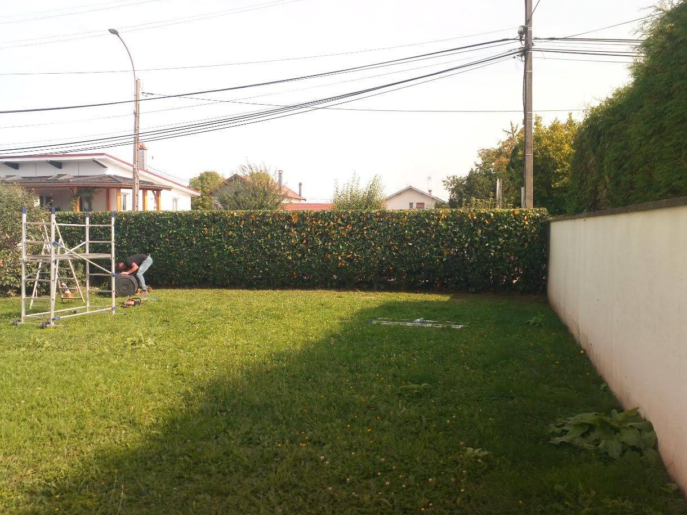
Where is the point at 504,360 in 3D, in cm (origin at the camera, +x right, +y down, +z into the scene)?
(190, 121, 701)

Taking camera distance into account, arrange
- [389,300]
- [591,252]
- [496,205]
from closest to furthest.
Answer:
[591,252]
[389,300]
[496,205]

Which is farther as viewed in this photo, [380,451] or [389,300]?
[389,300]

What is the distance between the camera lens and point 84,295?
13783 millimetres

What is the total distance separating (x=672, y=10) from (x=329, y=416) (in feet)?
23.2

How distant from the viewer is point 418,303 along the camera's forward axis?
12.5m

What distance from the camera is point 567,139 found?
89.8 ft

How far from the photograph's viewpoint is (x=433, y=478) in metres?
3.86

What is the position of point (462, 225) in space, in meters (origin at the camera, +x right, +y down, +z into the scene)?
(2.91, -0.78, 14.59)

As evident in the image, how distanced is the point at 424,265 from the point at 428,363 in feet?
26.9

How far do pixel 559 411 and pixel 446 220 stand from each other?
9.96 m

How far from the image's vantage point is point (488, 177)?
135ft

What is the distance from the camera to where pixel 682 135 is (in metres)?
7.83

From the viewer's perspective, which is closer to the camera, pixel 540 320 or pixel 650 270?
pixel 650 270

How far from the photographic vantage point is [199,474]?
403 cm

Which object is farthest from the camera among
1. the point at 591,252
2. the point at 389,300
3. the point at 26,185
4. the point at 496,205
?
the point at 26,185

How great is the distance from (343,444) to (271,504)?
0.96 m

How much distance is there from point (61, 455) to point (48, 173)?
3343 cm

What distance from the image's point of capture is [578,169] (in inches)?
561

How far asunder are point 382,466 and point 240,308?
793 centimetres

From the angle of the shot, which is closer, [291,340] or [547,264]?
[291,340]

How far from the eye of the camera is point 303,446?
446 cm

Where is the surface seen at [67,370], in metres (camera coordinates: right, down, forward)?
(-3.13, 1.29, 6.78)
